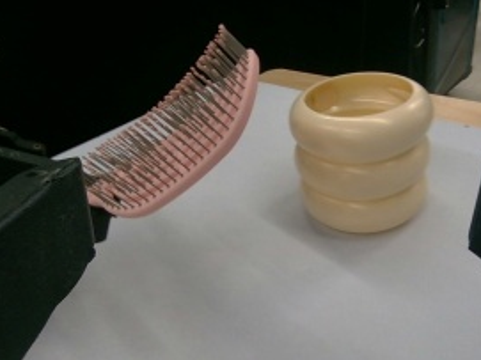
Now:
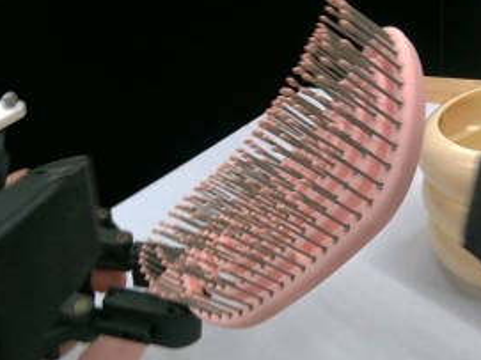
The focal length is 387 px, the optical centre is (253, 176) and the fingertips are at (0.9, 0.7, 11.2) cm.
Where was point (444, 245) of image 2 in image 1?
[309, 196]
